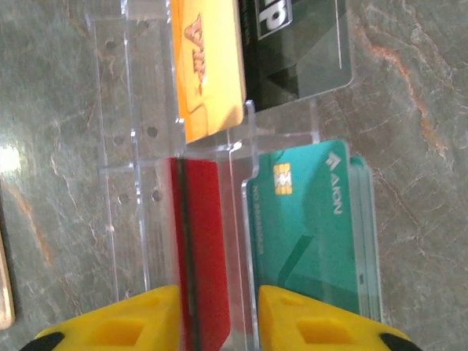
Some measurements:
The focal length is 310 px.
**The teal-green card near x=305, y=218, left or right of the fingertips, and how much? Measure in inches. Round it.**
Right by 1 inch.

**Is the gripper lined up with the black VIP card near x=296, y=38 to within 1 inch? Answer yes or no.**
No.

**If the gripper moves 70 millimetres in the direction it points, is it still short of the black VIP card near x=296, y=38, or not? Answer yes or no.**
No.

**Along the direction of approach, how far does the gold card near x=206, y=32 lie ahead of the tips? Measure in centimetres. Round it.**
7 centimetres.

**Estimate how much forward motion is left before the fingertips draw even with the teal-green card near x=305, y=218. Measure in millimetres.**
18 millimetres.

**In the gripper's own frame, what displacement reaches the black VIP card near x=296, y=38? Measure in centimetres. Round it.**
It's 3 centimetres right, 7 centimetres up and 5 centimetres forward.

